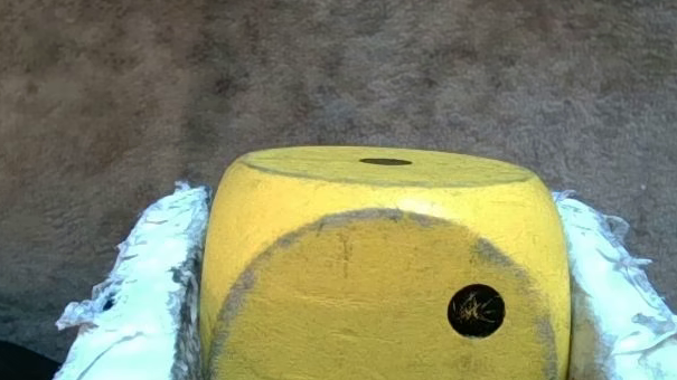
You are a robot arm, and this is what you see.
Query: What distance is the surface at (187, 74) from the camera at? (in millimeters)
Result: 483 mm
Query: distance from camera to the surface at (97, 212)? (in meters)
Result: 0.508 m
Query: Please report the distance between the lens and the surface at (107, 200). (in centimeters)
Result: 50.5 cm
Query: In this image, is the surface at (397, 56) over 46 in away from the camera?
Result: no
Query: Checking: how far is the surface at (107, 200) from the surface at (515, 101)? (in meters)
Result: 0.286 m
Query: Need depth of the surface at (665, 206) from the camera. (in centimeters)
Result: 51.0 cm
